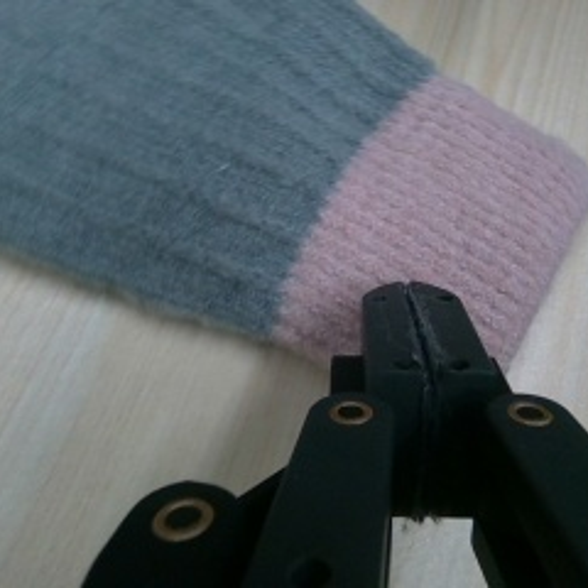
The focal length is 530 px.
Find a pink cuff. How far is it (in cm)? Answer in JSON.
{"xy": [437, 226], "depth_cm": 13.9}
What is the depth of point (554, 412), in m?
0.07
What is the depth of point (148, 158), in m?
0.13
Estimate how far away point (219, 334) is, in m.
0.12
